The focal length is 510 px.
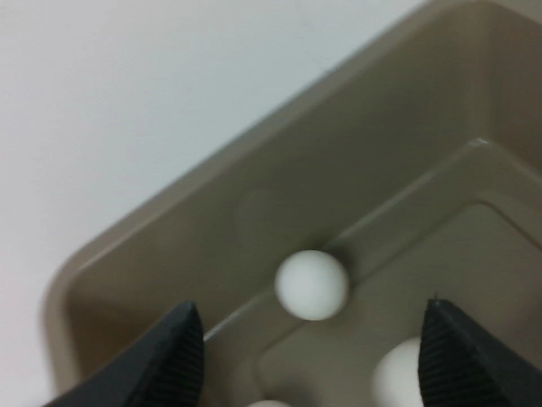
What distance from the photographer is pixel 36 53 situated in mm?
211

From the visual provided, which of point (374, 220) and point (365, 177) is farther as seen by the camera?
point (374, 220)

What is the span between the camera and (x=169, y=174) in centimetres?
27.8

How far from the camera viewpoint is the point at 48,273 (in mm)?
283

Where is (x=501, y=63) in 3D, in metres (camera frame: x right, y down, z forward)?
(0.136, -0.083, 0.297)

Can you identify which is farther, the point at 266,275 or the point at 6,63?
the point at 266,275

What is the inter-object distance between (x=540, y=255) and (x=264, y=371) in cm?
17.4

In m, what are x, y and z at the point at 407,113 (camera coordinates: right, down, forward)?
(0.080, -0.053, 0.296)

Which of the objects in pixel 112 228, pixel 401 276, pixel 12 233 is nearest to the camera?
pixel 12 233

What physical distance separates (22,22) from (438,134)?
231 mm

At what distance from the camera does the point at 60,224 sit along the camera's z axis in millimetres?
267

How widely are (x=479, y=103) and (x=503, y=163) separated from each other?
1.74 inches

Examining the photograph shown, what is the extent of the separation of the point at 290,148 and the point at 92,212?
10.9 centimetres

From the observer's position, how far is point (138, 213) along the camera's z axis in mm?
280

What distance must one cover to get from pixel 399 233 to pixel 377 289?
0.041m

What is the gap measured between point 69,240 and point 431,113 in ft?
0.714

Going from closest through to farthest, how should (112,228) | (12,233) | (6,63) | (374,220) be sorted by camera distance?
(6,63) < (12,233) < (112,228) < (374,220)

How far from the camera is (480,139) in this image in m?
0.333

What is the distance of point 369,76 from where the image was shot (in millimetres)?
276

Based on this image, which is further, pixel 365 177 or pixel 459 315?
pixel 365 177

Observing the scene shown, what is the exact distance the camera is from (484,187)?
321 millimetres

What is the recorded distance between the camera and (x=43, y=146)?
0.237m

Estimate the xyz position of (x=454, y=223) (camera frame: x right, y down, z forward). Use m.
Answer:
(0.115, 0.013, 0.314)
